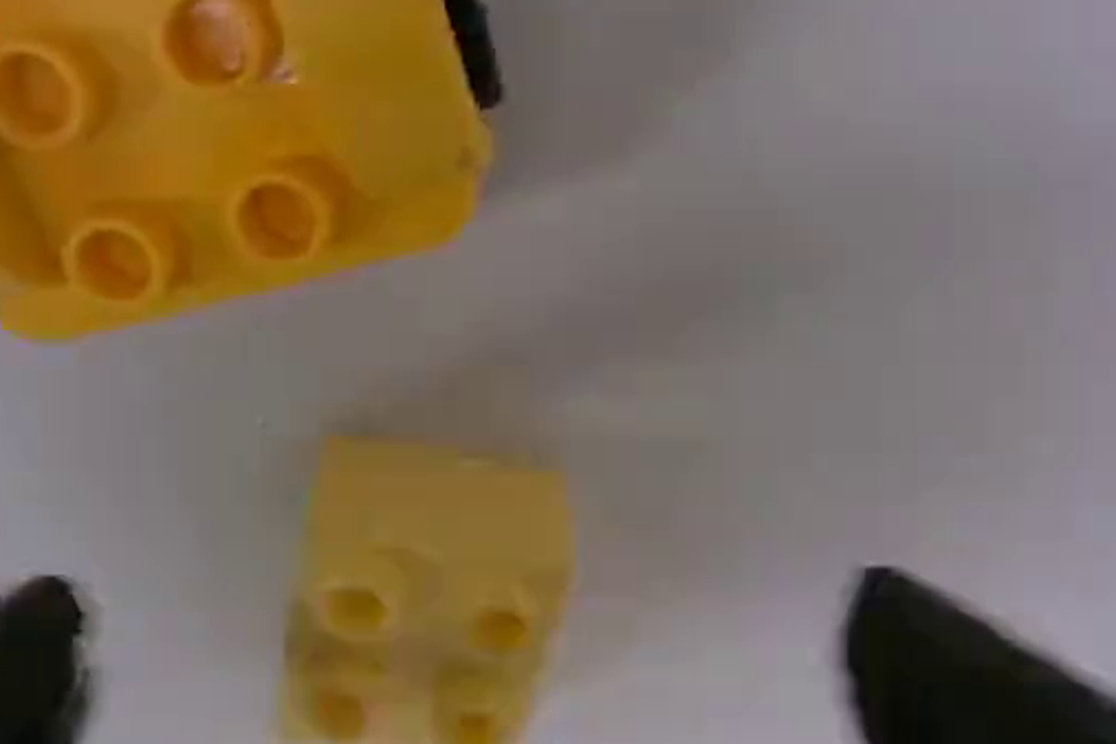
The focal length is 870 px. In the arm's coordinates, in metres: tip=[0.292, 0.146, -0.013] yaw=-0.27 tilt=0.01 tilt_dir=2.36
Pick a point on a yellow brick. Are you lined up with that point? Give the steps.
Yellow brick: at (428, 591)
Going straight down, the gripper lands at: (469, 598)
Offset right in the image: about -0.004 m
Offset up in the image: about 0.001 m
Image right, in the arm's axes = (cos(yaw), sin(yaw)) = (cos(-0.27), sin(-0.27)) = (0.964, -0.267)
Image up, in the arm's axes = (-sin(yaw), cos(yaw)) = (0.267, 0.964)
Move = offset right * image right + offset up * image up = -0.004 * (0.964, -0.267) + 0.001 * (0.267, 0.964) = (-0.004, 0.002) m
New position = tip + move = (0.292, 0.146) + (-0.004, 0.002) = (0.288, 0.148) m
Distance to move = sqrt((-0.004)^2 + 0.002^2) = 0.004 m
Lined up (within 0.02 m)? 0.004 < 0.02, so yes
